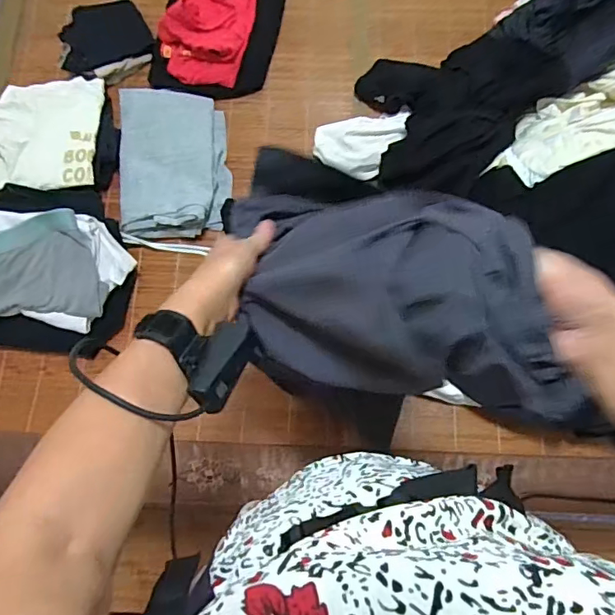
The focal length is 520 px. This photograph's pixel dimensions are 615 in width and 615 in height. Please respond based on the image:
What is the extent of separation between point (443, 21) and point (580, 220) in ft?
1.679

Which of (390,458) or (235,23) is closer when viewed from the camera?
(390,458)

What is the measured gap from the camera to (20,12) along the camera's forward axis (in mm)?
1022

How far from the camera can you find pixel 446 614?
0.212 meters

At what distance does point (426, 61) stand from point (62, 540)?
37.64 inches

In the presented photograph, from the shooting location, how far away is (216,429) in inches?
33.59

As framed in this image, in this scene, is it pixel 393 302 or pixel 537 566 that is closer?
pixel 537 566

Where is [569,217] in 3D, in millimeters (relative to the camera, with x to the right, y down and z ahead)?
(384, -132, 762)

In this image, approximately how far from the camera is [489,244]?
32.2cm

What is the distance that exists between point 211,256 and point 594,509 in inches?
21.35

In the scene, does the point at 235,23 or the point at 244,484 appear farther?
the point at 235,23

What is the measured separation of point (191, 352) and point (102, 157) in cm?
64.3

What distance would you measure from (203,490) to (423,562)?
652mm

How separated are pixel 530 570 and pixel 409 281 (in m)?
0.174

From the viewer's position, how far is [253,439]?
85.4 cm

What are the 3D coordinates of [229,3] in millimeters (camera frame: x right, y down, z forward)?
(-145, -564, 958)

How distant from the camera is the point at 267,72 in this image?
101.0 centimetres

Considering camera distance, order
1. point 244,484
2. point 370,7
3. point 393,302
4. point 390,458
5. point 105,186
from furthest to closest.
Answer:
point 370,7, point 105,186, point 244,484, point 390,458, point 393,302

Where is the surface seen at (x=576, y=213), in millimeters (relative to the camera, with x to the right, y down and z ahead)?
(392, -137, 755)

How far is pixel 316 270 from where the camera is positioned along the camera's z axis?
15.76 inches

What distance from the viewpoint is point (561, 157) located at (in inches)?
30.35

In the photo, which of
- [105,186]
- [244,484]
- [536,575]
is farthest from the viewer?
[105,186]

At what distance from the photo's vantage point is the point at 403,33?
986 millimetres
